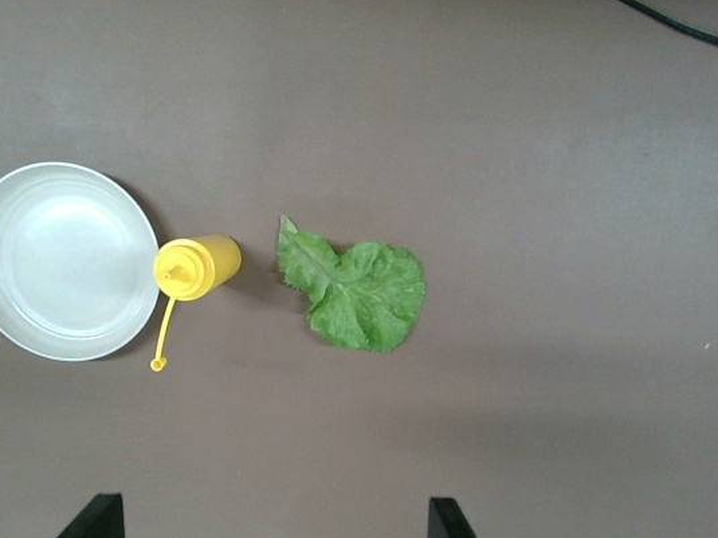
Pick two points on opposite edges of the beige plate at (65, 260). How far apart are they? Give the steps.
Real size ≈ 19.7 cm
Opposite edges: (61, 163), (61, 360)
Apparent size = 360 - 163 = 197 px
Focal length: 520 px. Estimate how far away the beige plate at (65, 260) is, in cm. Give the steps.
Distance from the camera = focal length · real size / apparent size = 520 · 19.7 / 197 = 52.0 cm
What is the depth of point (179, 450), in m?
0.575
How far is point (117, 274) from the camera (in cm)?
53.2
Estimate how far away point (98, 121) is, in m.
0.509
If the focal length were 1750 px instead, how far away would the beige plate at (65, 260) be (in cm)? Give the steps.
Distance from the camera = focal length · real size / apparent size = 1750 · 19.7 / 197 = 175.0 cm
